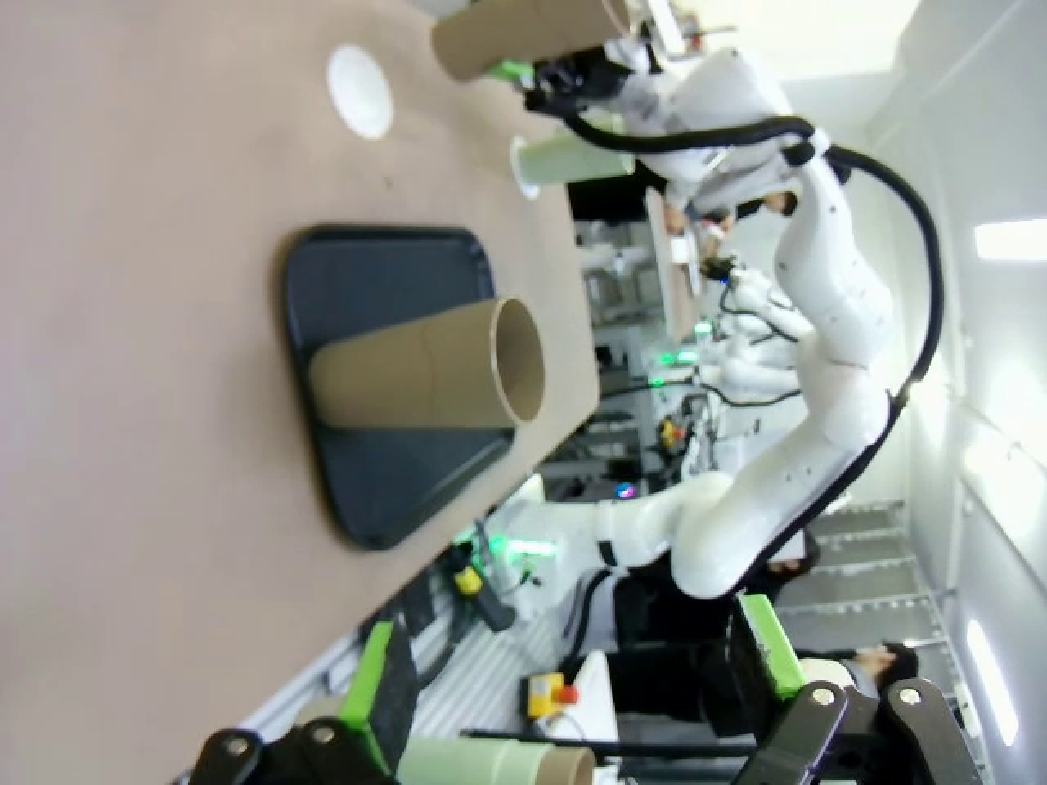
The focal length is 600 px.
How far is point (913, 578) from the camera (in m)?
3.90
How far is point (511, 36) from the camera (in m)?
0.42
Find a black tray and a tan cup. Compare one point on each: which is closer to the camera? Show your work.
Black tray: at (354, 278), depth ≈ 47.7 cm
Tan cup: at (463, 367), depth ≈ 35.1 cm
Comparison: 35.1 < 47.7
Closer: tan cup
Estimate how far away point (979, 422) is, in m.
3.17
